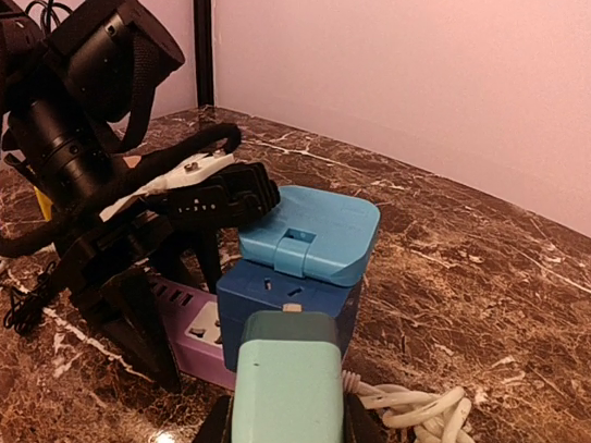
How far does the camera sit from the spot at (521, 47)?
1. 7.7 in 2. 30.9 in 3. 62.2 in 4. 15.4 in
4
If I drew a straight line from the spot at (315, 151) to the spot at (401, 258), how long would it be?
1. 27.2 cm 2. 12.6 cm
1
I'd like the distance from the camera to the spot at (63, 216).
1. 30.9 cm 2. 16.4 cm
2
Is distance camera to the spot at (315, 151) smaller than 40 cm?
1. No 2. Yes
1
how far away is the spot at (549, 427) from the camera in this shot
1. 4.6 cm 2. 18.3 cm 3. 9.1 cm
2
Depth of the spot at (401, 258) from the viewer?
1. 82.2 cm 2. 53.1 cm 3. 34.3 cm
3
